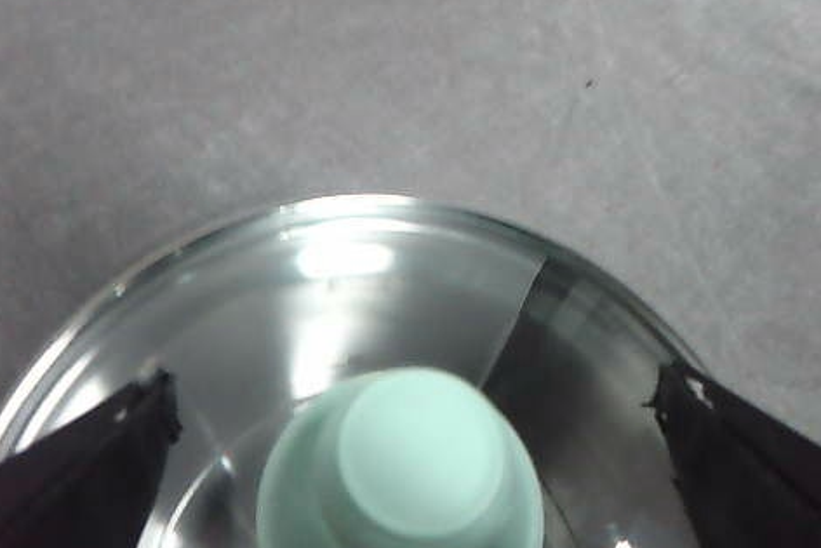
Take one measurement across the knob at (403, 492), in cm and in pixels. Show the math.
Actual size ~ 5.0 cm
Opposite edges: (258, 492), (541, 492)
Size in the image = 541 - 258 = 283 px
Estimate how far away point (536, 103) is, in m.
0.437
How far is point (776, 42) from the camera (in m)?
0.493
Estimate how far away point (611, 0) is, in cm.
50.1
